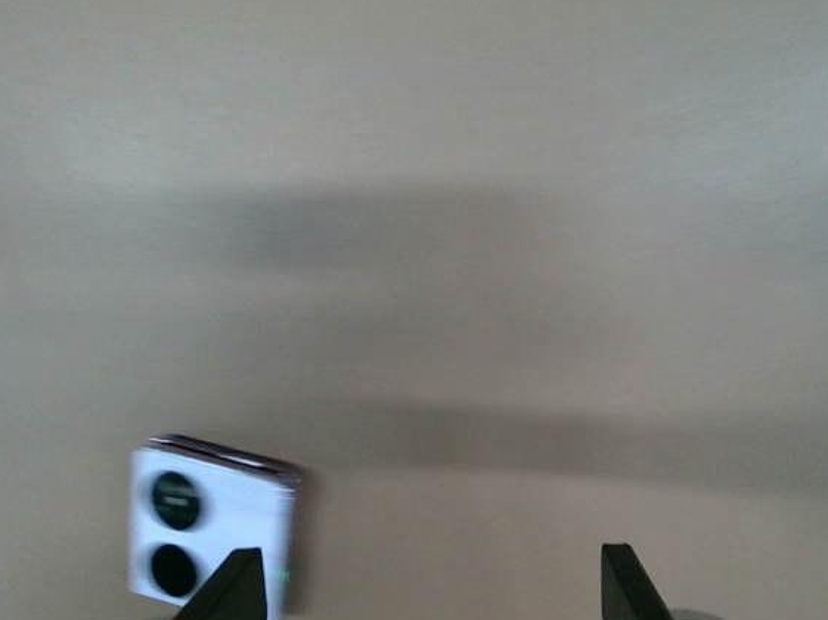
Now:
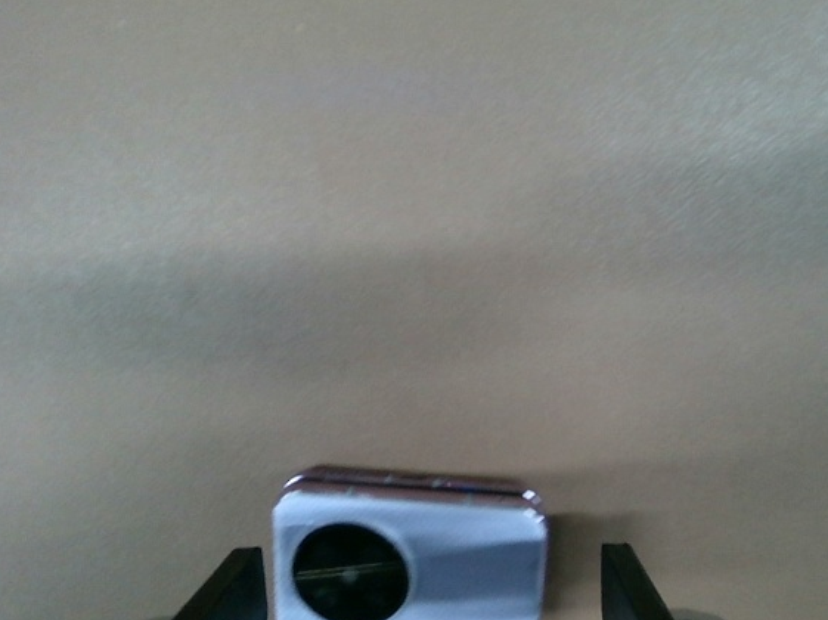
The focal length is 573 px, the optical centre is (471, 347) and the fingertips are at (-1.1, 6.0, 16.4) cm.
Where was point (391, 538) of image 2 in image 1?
[201, 484]
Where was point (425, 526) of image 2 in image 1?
[220, 481]
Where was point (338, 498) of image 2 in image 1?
[175, 456]
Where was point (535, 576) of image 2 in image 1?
[278, 521]
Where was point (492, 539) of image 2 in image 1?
[256, 496]
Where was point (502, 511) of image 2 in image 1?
[264, 481]
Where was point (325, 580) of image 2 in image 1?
[163, 501]
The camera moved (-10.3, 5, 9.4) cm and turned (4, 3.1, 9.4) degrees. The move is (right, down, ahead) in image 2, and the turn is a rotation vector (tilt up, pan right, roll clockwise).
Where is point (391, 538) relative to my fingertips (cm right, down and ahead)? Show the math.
Same point in image 1: (201, 484)
Lens distortion: small
With the camera's turn undone = (201, 484) rotated by (-4, -3.1, -9.4) degrees = (187, 579)
Parallax in x = 187 - 391 = -204 px
Pixels from centre = 187 - 471 = -284 px
Depth = (focal length × move right - pixels from centre × move ahead) / parallax = (573 × (-10.3) - (-284) × 9.4) / (-204) = (-5901.9 - (-2669.6)) / (-204) = -3232.3 / (-204) = 15.8 cm
Right of the camera = (x - centre x) × depth / focal length = (391 - 471) × 15.8 / 573 = -2.2 cm
Down from the camera = (y - centre y) × depth / focal length = (538 - 347) × 15.8 / 573 = 5.3 cm
Offset = (right, down, depth) - fingertips = (-2.2, 5.3, 15.8) - (-1.1, 6.0, 16.4) = (-1.1, -0.7, -0.6) cm
Would the fingertips close on that exact spot? yes
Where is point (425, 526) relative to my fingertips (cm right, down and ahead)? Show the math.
Same point in image 1: (220, 481)
Lens distortion: small
With the camera's turn undone = (220, 481) rotated by (-4, -3.1, -9.4) degrees = (206, 572)
Parallax in x = 206 - 425 = -219 px
Pixels from centre = 206 - 471 = -265 px
Depth = (focal length × move right - pixels from centre × move ahead) / parallax = (573 × (-10.3) - (-265) × 9.4) / (-219) = (-5901.9 - (-2491)) / (-219) = -3410.9 / (-219) = 15.6 cm
Right of the camera = (x - centre x) × depth / focal length = (425 - 471) × 15.6 / 573 = -1.3 cm
Down from the camera = (y - centre y) × depth / focal length = (526 - 347) × 15.6 / 573 = 4.9 cm
Offset = (right, down, depth) - fingertips = (-1.3, 4.9, 15.6) - (-1.1, 6.0, 16.4) = (-0.2, -1.1, -0.8) cm
Would the fingertips close on that exact spot? maybe
